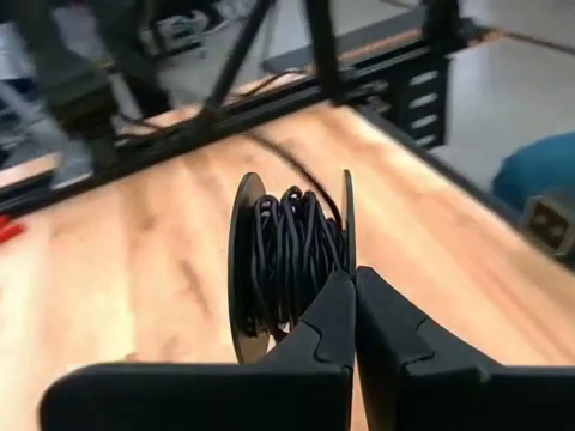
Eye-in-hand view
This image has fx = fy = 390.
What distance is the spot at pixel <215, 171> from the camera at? 56.8 centimeters
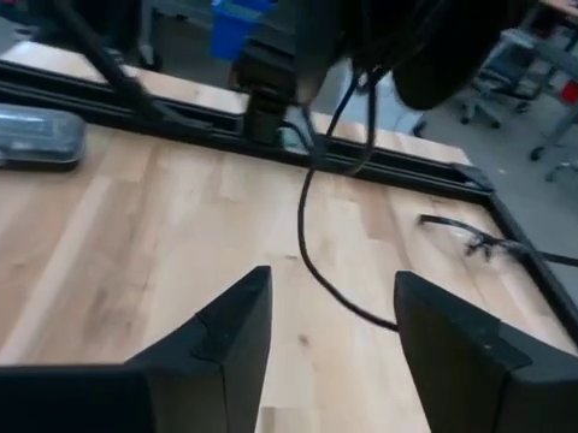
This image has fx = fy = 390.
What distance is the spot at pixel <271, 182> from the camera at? 49.1 centimeters
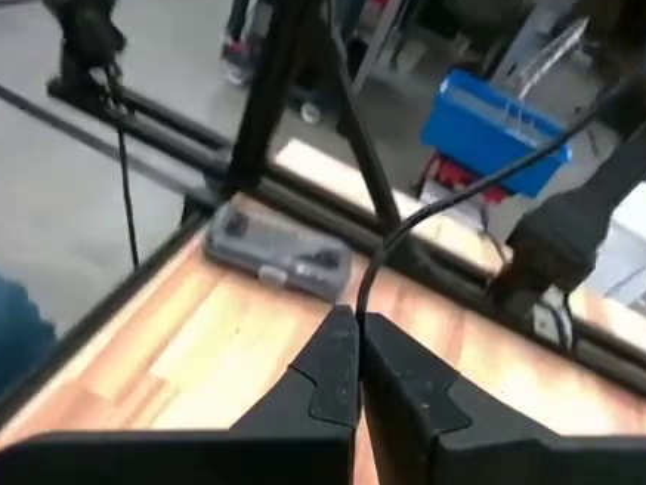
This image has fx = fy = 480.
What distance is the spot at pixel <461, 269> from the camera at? 60.9 centimeters
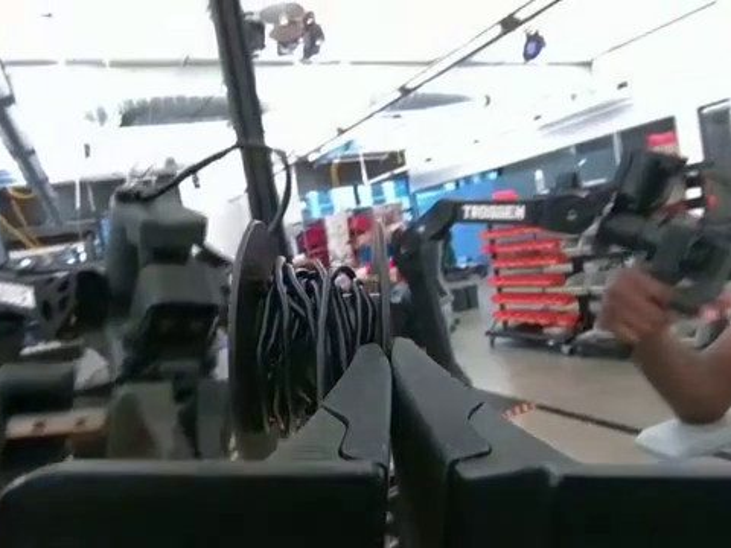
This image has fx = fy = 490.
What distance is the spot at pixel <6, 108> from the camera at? 294.4 centimeters
